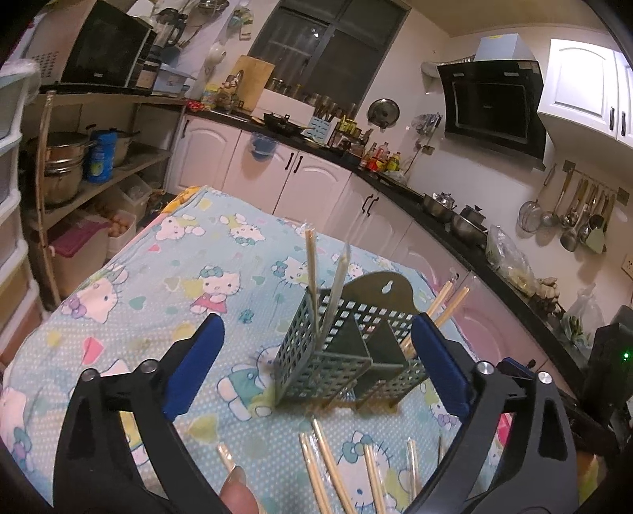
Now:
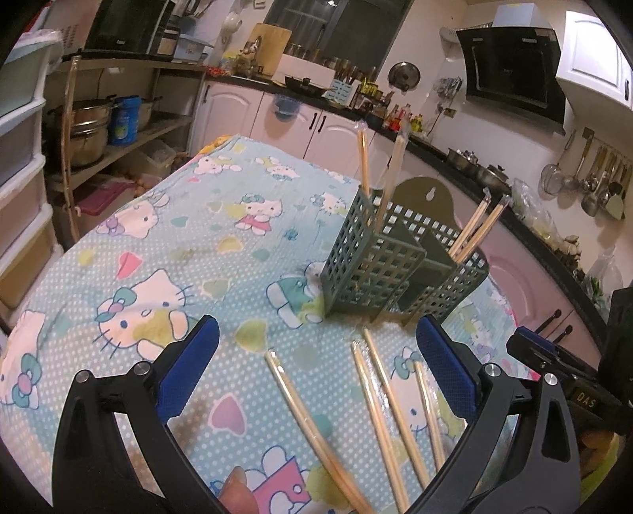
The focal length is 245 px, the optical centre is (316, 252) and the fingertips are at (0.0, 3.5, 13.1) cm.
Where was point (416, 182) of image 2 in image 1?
[370, 278]
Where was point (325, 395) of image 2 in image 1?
[272, 481]
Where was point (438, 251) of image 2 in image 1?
[391, 345]
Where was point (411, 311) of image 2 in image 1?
[363, 397]
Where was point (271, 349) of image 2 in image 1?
[222, 441]
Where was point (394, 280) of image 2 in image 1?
[342, 380]
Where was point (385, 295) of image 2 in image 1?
[333, 390]
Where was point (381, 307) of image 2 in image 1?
[332, 397]
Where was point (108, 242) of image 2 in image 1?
[72, 325]
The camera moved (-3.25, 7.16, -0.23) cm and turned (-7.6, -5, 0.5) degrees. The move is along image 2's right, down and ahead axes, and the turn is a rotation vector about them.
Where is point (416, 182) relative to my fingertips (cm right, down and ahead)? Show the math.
Same point in image 1: (370, 278)
Lens distortion: too large to triangulate
Estimated depth ≈ 24.7 cm
Right of the camera ≈ 11.2 cm
Down from the camera ≈ -7.7 cm
From the fingertips = (right, down, depth) - fingertips = (11.2, -7.7, 24.7) - (0.0, 3.5, 13.1) = (11.2, -11.2, 11.6) cm
Would closing now pinch that exact spot? no
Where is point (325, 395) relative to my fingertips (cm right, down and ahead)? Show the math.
Same point in image 1: (272, 481)
Lens distortion: too large to triangulate
Estimated depth ≈ 18.0 cm
Right of the camera ≈ 0.8 cm
Down from the camera ≈ 12.1 cm
From the fingertips = (right, down, depth) - fingertips = (0.8, 12.1, 18.0) - (0.0, 3.5, 13.1) = (0.8, 8.6, 4.9) cm
Would closing now pinch that exact spot? no
